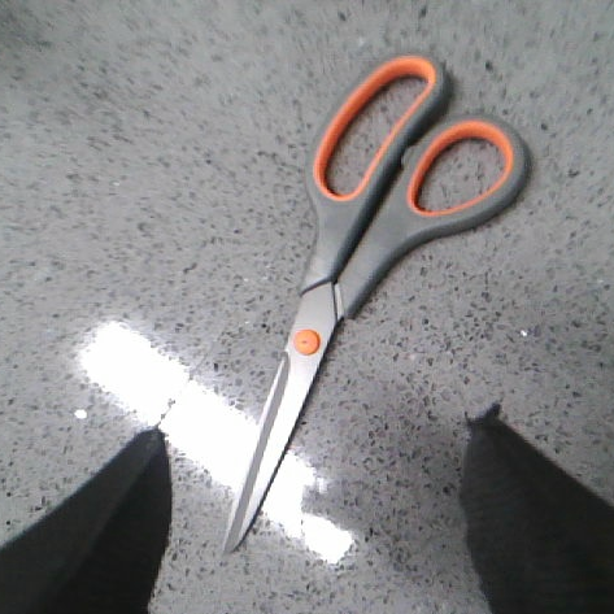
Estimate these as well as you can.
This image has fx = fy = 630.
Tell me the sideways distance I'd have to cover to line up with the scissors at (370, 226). About 2.0 centimeters to the right.
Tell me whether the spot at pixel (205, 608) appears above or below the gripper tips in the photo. The spot at pixel (205, 608) appears below the gripper tips in the photo.
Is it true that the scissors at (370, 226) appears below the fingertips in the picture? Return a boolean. False.
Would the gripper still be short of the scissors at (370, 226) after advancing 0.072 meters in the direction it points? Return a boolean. true
